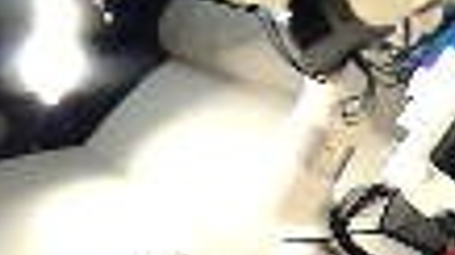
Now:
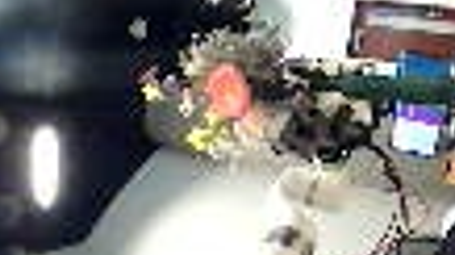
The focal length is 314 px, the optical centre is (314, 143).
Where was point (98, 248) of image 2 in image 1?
[96, 150]
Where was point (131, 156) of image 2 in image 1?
[138, 62]
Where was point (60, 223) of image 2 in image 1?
[60, 122]
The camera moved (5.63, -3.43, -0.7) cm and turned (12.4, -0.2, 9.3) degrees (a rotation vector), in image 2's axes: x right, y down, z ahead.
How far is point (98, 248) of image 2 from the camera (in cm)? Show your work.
In image 1: (96, 150)
Lens distortion: too large to triangulate
Depth ≈ 222.8 cm
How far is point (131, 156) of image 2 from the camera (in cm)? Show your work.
In image 1: (138, 62)
Lens distortion: too large to triangulate
Depth ≈ 318.0 cm
